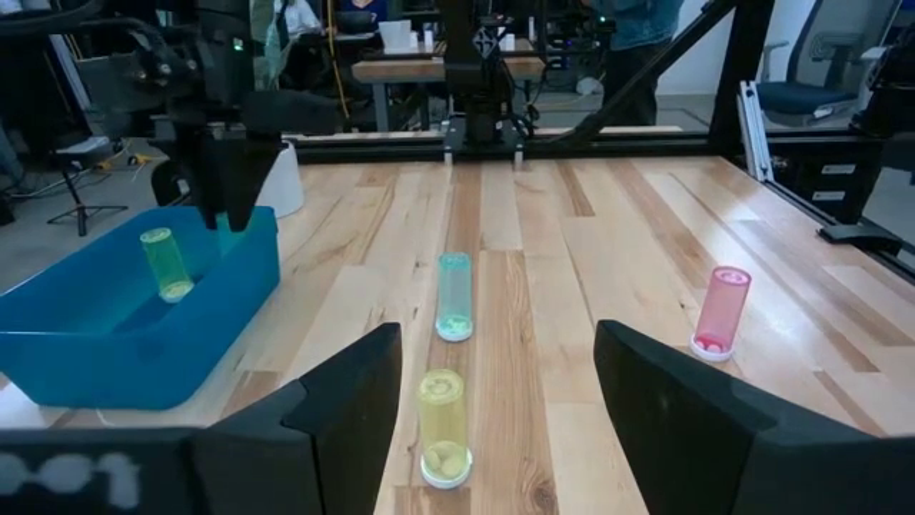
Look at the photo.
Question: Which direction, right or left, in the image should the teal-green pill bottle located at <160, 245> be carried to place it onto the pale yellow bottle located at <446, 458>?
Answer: right

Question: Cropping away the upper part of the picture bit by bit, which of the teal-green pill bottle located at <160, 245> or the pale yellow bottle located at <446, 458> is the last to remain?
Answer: the pale yellow bottle

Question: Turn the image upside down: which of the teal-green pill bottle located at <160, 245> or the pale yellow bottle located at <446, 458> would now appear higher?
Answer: the pale yellow bottle

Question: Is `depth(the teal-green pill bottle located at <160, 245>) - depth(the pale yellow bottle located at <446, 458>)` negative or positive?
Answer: positive

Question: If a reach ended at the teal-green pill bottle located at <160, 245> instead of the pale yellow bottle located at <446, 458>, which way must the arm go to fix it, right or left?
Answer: right

